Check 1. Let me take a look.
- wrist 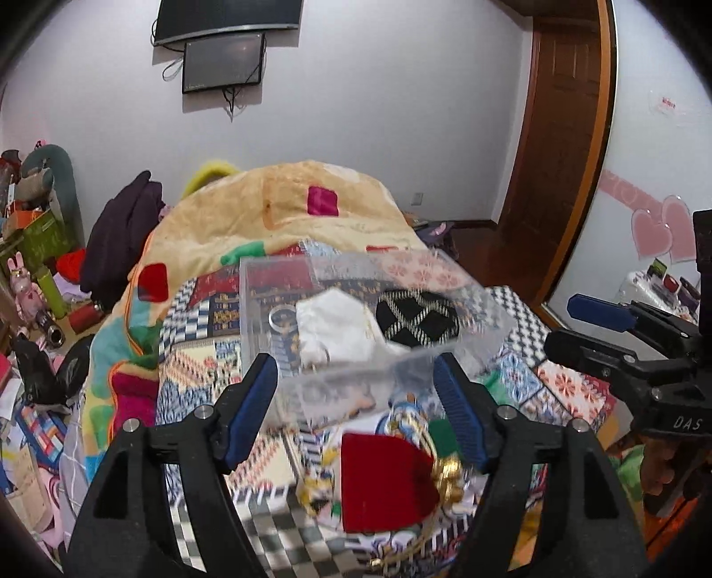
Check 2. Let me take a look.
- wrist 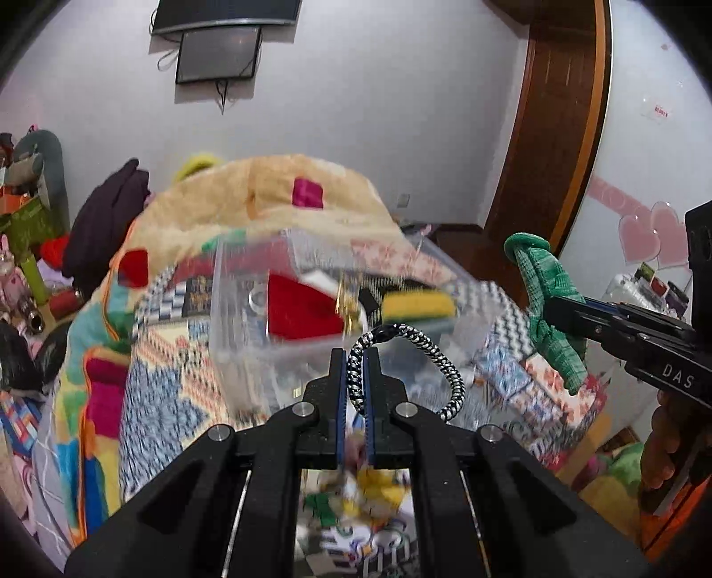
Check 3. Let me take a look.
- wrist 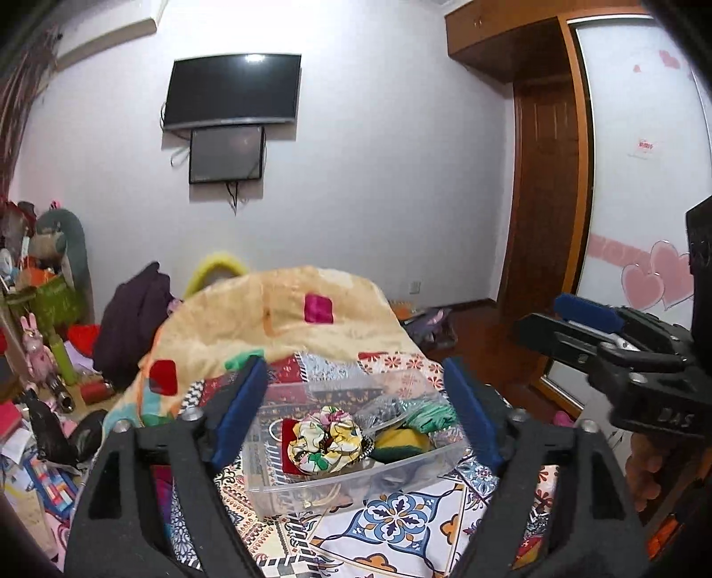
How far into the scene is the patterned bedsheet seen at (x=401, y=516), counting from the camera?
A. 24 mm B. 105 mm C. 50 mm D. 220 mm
D.
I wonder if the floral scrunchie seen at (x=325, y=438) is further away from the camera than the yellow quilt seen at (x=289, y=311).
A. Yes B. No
B.
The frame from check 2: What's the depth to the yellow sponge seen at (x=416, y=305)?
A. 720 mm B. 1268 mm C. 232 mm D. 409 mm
C.
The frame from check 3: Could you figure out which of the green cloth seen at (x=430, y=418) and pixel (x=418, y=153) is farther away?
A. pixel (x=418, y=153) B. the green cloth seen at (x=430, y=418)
A.
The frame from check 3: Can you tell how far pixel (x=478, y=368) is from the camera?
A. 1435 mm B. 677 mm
A.
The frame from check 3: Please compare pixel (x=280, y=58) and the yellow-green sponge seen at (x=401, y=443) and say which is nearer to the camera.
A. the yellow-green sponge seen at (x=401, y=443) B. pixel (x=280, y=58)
A.
